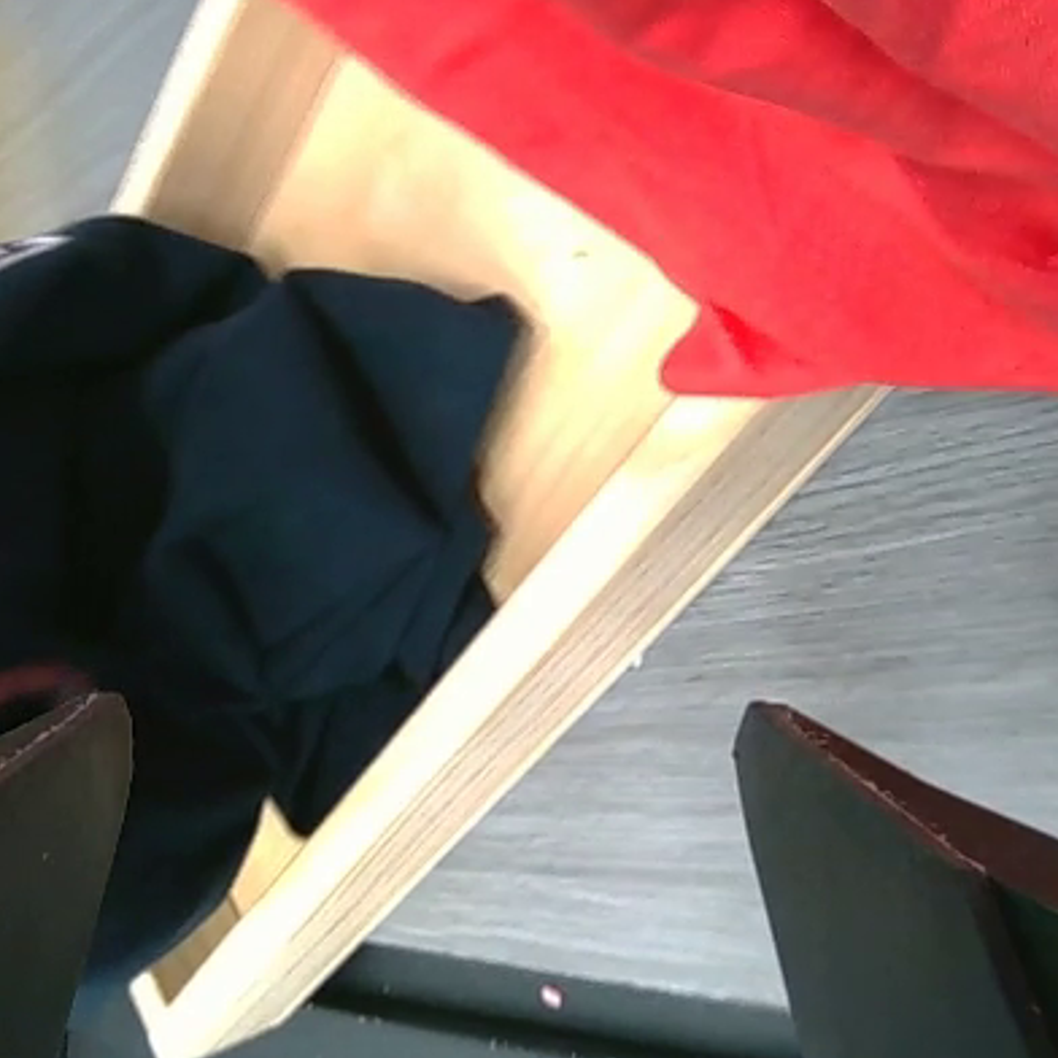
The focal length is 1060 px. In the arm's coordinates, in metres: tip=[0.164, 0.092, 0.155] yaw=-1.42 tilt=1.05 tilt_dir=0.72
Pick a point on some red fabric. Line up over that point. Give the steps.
Red fabric: at (919, 160)
Going straight down, the gripper lands at: (853, 637)
Error right in the picture ≈ 0.049 m
Error up in the picture ≈ 0.077 m
Picture right, in the arm's axes = (cos(yaw), sin(yaw)) = (cos(-1.42), sin(-1.42)) = (0.150, -0.989)
Picture up, in the arm's axes = (-sin(yaw), cos(yaw)) = (0.989, 0.150)
Move = error right × picture right + error up × picture up = 0.049 × (0.150, -0.989) + 0.077 × (0.989, 0.150) = (0.084, -0.037) m
Goal = tip + move = (0.164, 0.092) + (0.084, -0.037) = (0.248, 0.055) m
Distance to move = √(0.084² + (-0.037)²) = 0.092 m
Already lined up (within 0.02 m)? 0.092 ≥ 0.02, so no
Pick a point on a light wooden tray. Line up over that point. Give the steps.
Light wooden tray: at (284, 152)
Going straight down, the gripper lands at: (853, 637)
Error right in the picture ≈ -0.202 m
Error up in the picture ≈ 0.159 m
Picture right, in the arm's axes = (cos(yaw), sin(yaw)) = (cos(-1.42), sin(-1.42)) = (0.150, -0.989)
Picture up, in the arm's axes = (-sin(yaw), cos(yaw)) = (0.989, 0.150)
Move = error right × picture right + error up × picture up = -0.202 × (0.150, -0.989) + 0.159 × (0.989, 0.150) = (0.127, 0.224) m
Goal = tip + move = (0.164, 0.092) + (0.127, 0.224) = (0.291, 0.316) m
Distance to move = √(0.127² + 0.224²) = 0.257 m
Already lined up (within 0.02 m)? 0.257 ≥ 0.02, so no
